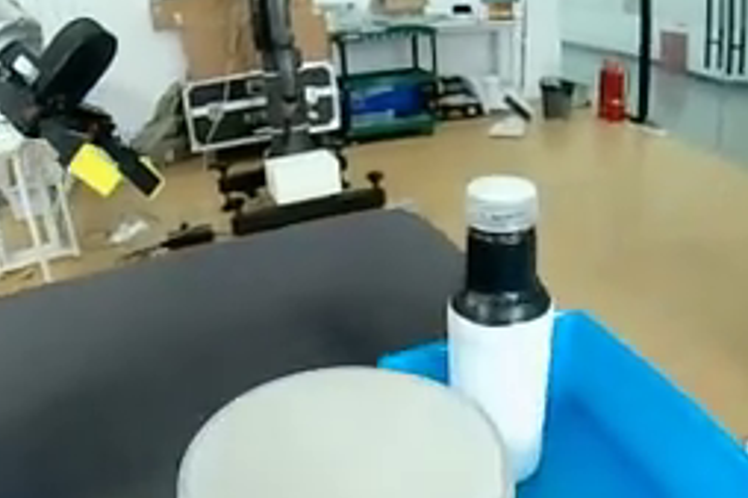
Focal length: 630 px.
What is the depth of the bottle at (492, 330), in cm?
36.1
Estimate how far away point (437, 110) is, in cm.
426.6
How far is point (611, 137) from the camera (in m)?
3.839
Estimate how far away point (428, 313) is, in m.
0.618
